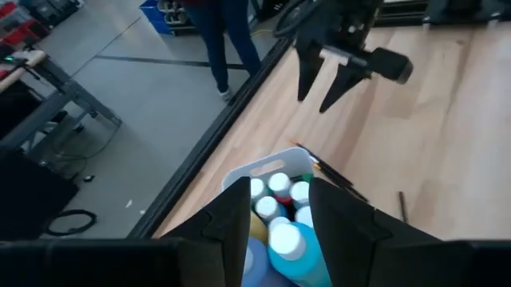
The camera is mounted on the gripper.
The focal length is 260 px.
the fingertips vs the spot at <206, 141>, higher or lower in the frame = Lower.
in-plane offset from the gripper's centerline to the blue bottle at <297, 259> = Right 25 millimeters; down 116 millimeters.
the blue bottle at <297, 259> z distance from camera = 226 millimeters.
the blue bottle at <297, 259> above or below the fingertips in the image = Below.
